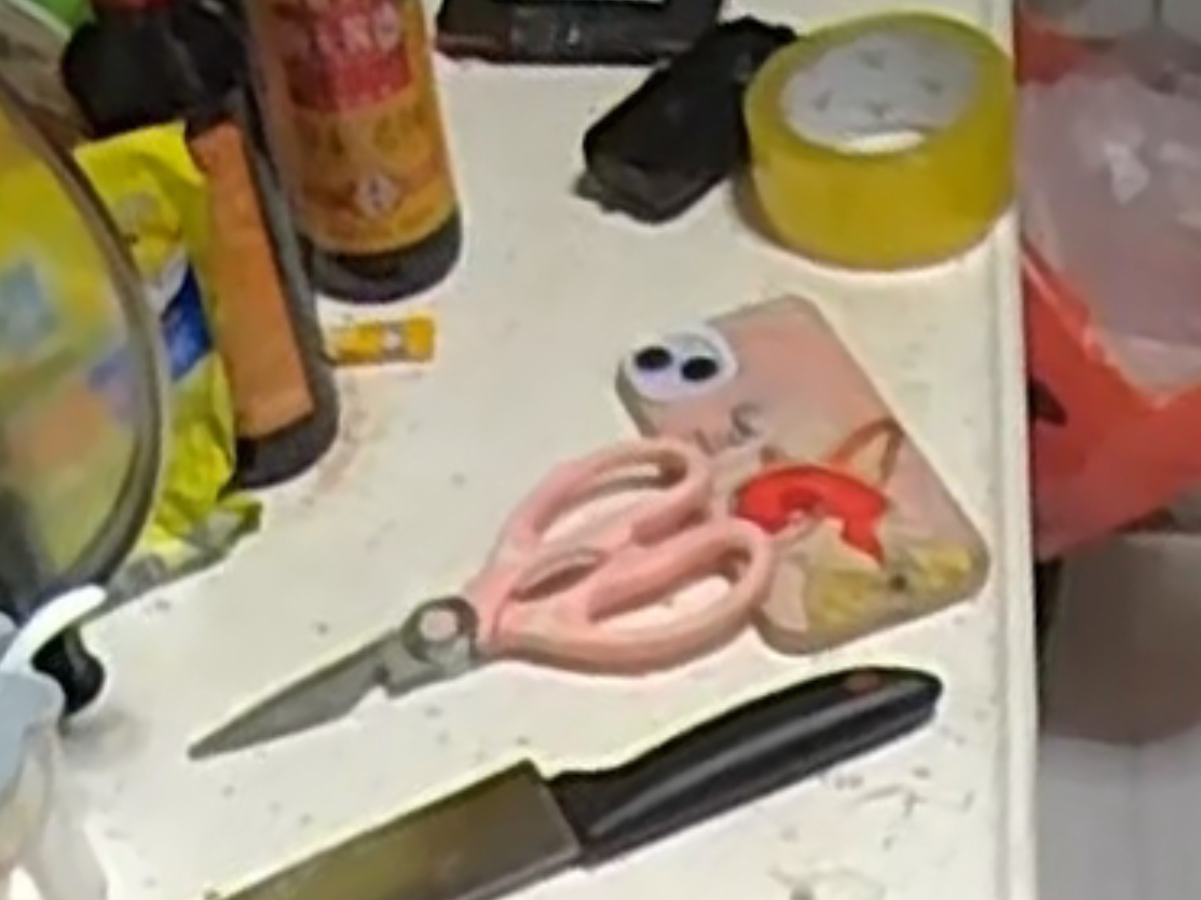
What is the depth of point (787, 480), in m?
0.812
